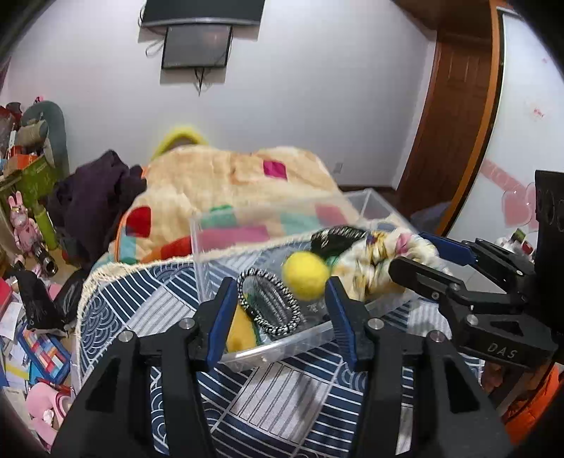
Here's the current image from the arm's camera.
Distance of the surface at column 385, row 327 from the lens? 7 centimeters
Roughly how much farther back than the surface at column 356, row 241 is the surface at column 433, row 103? 127 centimeters
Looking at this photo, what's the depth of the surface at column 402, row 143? 191 centimeters
